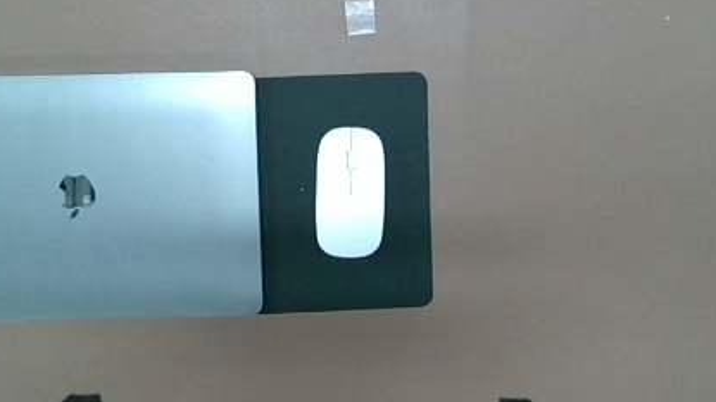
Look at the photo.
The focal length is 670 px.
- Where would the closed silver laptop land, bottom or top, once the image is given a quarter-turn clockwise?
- Top
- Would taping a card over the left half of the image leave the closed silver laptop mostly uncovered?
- No
